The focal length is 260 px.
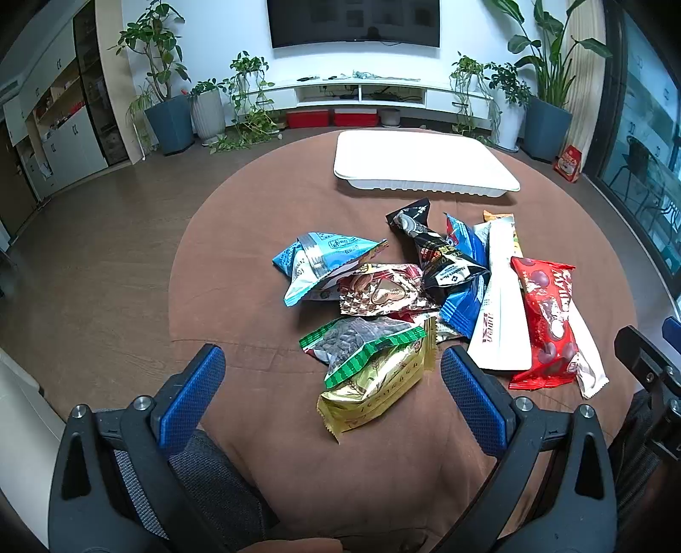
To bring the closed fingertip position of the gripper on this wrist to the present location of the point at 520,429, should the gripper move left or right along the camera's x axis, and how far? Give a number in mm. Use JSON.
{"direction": "right", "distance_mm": 53}

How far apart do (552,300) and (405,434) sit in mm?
159

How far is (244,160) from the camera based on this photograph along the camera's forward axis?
1.515 metres

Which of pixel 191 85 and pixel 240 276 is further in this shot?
pixel 191 85

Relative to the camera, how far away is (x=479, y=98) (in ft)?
4.532

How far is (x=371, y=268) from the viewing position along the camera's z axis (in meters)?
0.221

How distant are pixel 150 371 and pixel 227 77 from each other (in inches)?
78.71

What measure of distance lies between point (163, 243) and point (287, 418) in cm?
119.6

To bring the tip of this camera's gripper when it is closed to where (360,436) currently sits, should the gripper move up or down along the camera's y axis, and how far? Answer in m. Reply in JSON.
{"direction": "down", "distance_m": 0.077}

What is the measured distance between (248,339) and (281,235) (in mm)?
122

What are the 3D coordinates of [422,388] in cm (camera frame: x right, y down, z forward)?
(6.7, 8.4, 17.3)

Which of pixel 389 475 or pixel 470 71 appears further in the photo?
pixel 470 71

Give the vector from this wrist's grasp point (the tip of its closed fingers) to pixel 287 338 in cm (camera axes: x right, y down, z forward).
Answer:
(-3.6, 1.8, 8.0)

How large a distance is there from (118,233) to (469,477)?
5.807 ft

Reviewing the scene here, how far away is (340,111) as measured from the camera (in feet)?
5.657

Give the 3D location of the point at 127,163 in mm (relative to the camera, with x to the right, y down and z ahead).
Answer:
(-2073, -1108, 1895)

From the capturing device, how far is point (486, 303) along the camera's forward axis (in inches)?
7.55

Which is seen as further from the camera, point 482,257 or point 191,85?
point 191,85

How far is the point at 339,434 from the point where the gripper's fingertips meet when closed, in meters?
0.079

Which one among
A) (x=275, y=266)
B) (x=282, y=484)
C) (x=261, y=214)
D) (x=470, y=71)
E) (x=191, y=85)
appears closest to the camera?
(x=282, y=484)

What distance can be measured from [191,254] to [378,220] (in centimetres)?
22.1

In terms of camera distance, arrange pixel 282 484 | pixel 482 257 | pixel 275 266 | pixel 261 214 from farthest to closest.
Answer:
pixel 261 214 > pixel 275 266 > pixel 482 257 > pixel 282 484

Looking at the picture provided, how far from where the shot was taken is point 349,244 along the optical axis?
0.650ft

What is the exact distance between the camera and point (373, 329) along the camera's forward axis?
0.546 feet

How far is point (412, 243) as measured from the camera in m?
0.267

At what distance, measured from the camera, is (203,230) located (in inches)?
12.03

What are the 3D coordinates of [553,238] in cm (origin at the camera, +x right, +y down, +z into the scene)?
(29.5, -4.7, 25.8)
